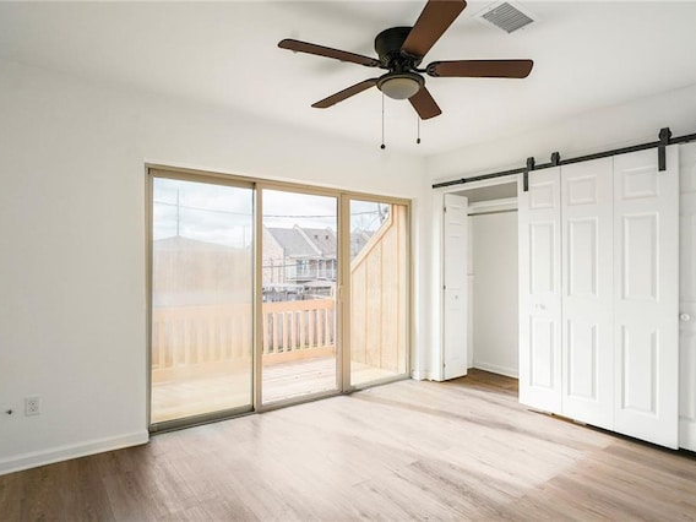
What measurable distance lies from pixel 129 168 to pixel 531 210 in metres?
3.41

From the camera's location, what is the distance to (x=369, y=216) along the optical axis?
473 cm

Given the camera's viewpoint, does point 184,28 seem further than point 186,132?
No

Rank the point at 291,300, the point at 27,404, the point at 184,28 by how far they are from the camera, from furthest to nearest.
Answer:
1. the point at 291,300
2. the point at 27,404
3. the point at 184,28

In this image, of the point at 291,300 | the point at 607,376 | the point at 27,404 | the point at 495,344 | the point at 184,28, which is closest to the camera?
the point at 184,28

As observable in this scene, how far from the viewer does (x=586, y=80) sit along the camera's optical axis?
289 centimetres

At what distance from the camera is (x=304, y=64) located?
8.88 feet

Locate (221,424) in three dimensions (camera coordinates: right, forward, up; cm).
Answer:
(-106, 356, -137)

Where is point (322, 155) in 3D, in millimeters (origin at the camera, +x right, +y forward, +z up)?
(-246, 4182, 1054)

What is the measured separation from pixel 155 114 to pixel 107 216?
2.83ft

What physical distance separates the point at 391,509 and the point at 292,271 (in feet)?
7.78

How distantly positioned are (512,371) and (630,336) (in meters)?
2.02

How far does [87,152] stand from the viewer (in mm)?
3019

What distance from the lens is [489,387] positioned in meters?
4.57

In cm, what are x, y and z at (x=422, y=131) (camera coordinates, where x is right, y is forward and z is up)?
(72, 404, 125)

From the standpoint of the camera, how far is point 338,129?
13.1 feet

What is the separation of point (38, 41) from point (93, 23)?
0.46m

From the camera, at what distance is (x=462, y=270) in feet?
16.5

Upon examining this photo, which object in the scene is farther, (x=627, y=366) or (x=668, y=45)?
(x=627, y=366)

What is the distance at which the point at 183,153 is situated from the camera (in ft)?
11.1

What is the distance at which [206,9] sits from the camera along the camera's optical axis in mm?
2167

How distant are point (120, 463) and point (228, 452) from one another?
0.69 meters

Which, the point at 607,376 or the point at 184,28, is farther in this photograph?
the point at 607,376
